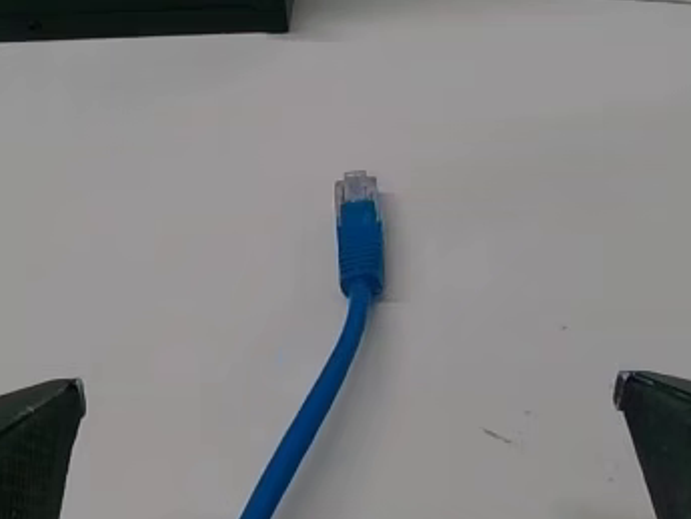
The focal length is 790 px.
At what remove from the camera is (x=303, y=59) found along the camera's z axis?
10.44 inches

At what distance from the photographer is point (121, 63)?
272 mm

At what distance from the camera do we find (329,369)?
0.530ft

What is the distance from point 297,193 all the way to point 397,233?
31 millimetres

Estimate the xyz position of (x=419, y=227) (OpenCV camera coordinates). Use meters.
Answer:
(0.018, -0.008, 0.200)

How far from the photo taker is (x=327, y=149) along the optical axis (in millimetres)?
227

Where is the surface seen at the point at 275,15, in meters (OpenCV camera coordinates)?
(-0.024, -0.083, 0.275)

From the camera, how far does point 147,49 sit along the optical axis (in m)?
0.277

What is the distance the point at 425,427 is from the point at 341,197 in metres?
0.068

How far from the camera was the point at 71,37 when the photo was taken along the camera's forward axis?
0.287 meters

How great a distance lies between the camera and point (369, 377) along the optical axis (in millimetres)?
168

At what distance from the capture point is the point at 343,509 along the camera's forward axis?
0.146 m

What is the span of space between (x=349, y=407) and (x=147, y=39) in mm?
176

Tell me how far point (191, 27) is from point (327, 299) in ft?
0.471

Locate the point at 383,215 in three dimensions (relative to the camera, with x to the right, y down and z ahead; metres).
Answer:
(0.009, -0.011, 0.203)

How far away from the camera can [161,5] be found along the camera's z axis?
281 millimetres
